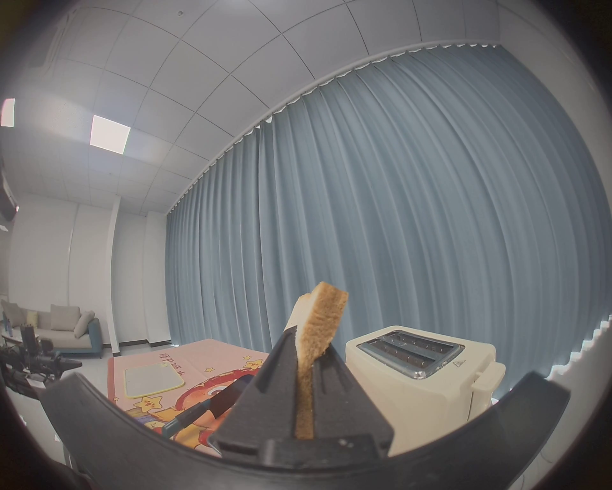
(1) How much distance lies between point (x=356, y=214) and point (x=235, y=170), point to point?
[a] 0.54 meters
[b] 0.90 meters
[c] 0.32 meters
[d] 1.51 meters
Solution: d
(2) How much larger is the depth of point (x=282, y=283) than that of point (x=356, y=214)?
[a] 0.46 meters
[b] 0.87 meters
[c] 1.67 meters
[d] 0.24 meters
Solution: d
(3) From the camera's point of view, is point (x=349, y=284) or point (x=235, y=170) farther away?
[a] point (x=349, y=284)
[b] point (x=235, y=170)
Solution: b
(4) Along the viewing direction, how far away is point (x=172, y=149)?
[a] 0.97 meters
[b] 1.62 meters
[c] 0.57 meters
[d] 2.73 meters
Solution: b
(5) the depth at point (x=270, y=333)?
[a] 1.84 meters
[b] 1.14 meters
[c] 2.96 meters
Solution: b
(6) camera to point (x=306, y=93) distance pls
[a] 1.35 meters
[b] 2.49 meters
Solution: a
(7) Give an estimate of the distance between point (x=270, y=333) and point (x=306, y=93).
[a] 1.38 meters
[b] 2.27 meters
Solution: b
